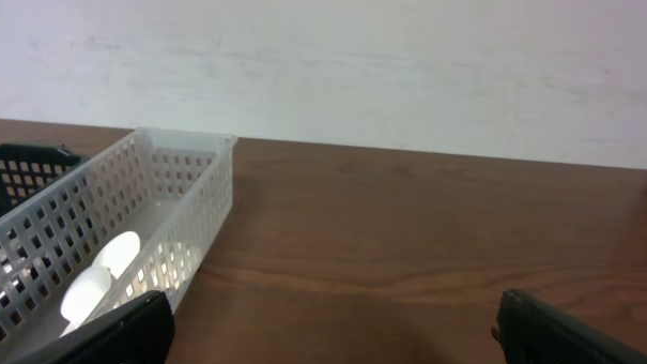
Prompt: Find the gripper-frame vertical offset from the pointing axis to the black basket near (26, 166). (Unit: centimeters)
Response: Down by 5.8 cm.

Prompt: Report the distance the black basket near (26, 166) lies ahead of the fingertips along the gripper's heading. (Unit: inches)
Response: 10.7 in.

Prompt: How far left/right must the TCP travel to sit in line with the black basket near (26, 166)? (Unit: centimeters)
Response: Left by 32.7 cm.

